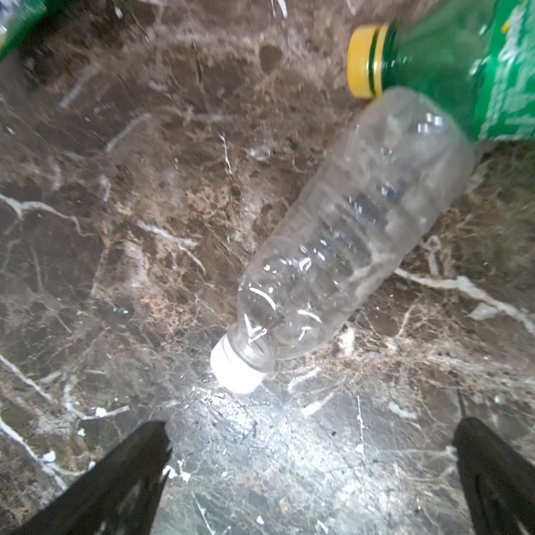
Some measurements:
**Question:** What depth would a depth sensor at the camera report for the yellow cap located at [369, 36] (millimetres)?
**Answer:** 144 millimeters, roughly.

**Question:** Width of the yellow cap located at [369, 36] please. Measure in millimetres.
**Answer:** The yellow cap located at [369, 36]: about 18 millimeters.

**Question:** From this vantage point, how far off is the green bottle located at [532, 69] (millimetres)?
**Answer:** Its depth is about 108 millimeters.

